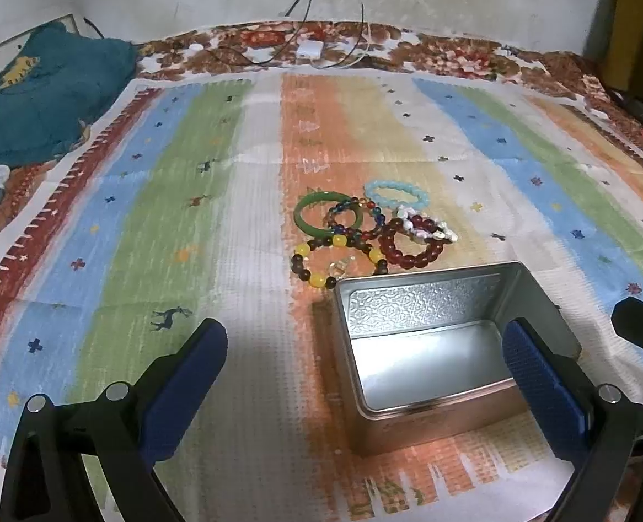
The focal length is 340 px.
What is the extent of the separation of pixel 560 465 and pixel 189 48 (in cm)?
115.2

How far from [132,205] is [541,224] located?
1.650ft

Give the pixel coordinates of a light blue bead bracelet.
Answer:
[396, 193]

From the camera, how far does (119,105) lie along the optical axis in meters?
0.61

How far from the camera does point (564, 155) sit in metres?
0.50

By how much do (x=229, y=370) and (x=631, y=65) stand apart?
1.48m

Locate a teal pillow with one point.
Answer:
[38, 102]

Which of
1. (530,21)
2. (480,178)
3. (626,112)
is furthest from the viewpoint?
(530,21)

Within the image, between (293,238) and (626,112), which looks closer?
(293,238)

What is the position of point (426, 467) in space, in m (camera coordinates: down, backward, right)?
(0.131, -0.176, 0.060)

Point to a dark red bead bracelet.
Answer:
[410,245]

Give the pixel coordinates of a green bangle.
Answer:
(322, 210)

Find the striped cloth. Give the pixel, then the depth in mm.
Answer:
(149, 250), 312 mm

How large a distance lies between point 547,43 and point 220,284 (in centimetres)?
144.6

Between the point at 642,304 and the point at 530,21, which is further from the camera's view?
the point at 530,21

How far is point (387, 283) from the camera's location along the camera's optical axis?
0.21 meters

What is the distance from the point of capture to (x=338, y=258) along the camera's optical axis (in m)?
0.32

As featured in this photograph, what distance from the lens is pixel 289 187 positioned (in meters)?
0.39

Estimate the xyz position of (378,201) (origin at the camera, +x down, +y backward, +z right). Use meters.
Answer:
(-0.068, -0.379, 0.064)

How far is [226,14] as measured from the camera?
0.86 meters

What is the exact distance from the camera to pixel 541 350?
0.08 m

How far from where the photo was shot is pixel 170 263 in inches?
11.82
